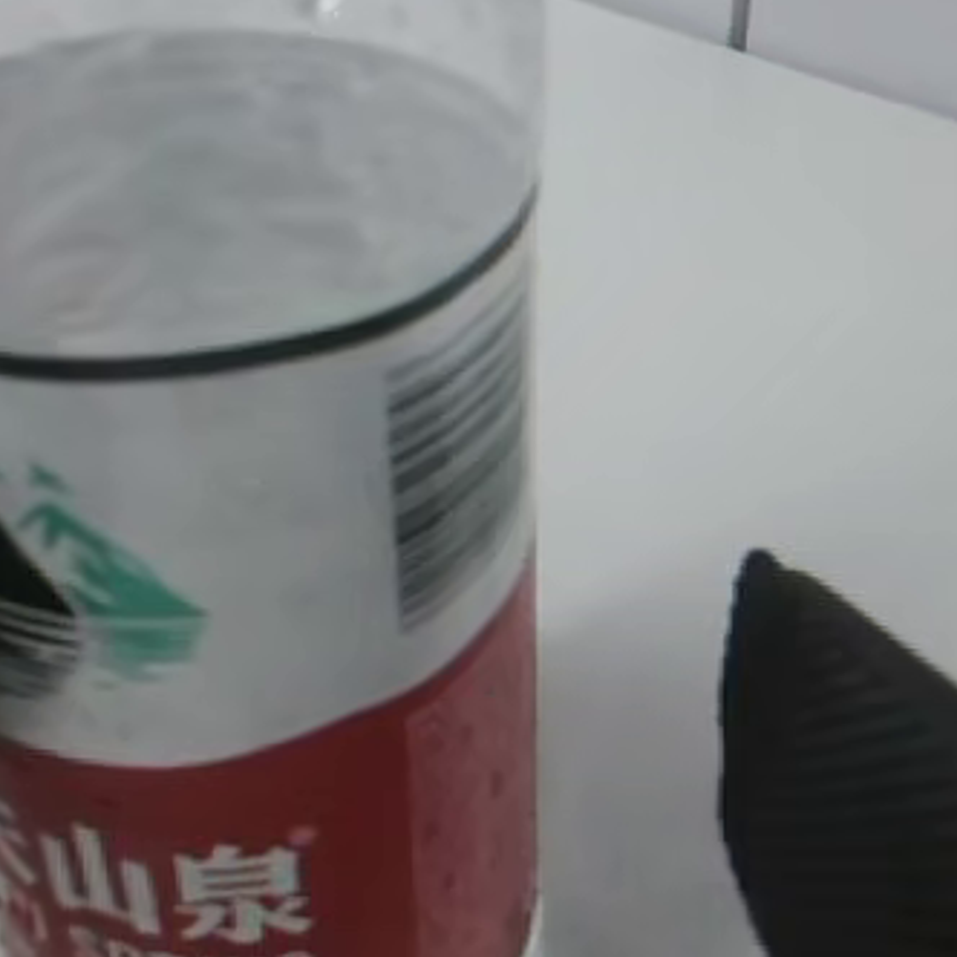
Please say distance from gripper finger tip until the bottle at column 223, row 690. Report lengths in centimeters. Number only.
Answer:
1.4
